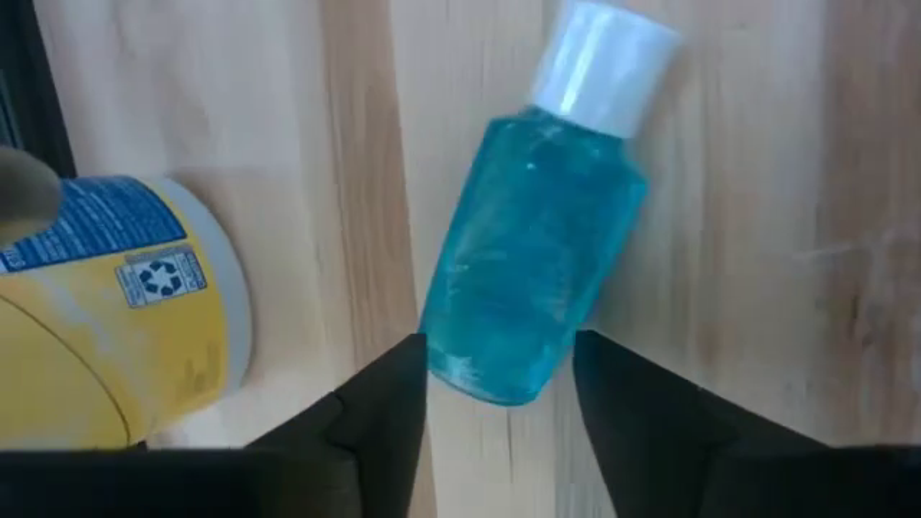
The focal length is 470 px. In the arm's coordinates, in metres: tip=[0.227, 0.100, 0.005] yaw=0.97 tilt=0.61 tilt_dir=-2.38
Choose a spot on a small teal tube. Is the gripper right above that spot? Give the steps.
Small teal tube: at (533, 246)
Going straight down, the gripper lands at: (506, 344)
Offset right in the picture ≈ 0.008 m
Offset up in the picture ≈ 0.025 m
Picture right, in the arm's axes = (cos(yaw), sin(yaw)) = (cos(0.97), sin(0.97)) = (0.565, 0.825)
Picture up, in the arm's axes = (-sin(yaw), cos(yaw)) = (-0.825, 0.565)
Move = offset right × picture right + offset up × picture up = 0.008 × (0.565, 0.825) + 0.025 × (-0.825, 0.565) = (-0.016, 0.021) m
Target = tip + move = (0.227, 0.100) + (-0.016, 0.021) = (0.211, 0.121) m
Distance to move = √((-0.016)² + 0.021²) = 0.026 m
Lined up (within 0.02 m)? 0.026 ≥ 0.02, so no
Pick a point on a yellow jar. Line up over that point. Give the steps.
Yellow jar: at (100, 311)
Going straight down, the gripper lands at: (506, 344)
Offset right in the picture ≈ -0.122 m
Offset up in the picture ≈ -0.004 m
Picture right, in the arm's axes = (cos(yaw), sin(yaw)) = (cos(0.97), sin(0.97)) = (0.565, 0.825)
Picture up, in the arm's axes = (-sin(yaw), cos(yaw)) = (-0.825, 0.565)
Move = offset right × picture right + offset up × picture up = -0.122 × (0.565, 0.825) + (-0.004) × (-0.825, 0.565) = (-0.066, -0.103) m
Target = tip + move = (0.227, 0.100) + (-0.066, -0.103) = (0.161, -0.003) m
Distance to move = √((-0.066)² + (-0.103)²) = 0.122 m
Lined up already (within 0.02 m)? 0.122 ≥ 0.02, so no
